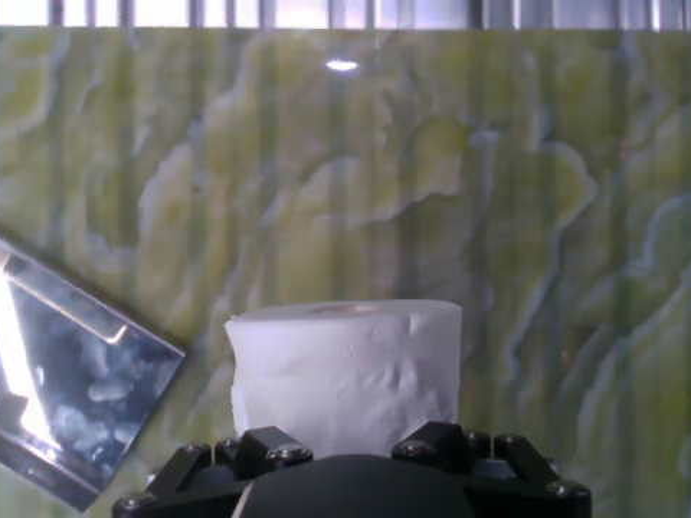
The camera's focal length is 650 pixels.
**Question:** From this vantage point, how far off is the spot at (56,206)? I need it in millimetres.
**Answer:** approx. 368 millimetres

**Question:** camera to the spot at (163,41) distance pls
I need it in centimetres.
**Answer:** approx. 37.3 centimetres

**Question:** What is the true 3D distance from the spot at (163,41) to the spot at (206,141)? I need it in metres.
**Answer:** approx. 0.063 metres

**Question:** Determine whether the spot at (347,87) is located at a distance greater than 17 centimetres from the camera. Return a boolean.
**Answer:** true

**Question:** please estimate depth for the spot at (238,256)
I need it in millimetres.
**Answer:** approx. 365 millimetres

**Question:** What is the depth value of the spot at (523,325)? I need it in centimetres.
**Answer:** approx. 35.9 centimetres

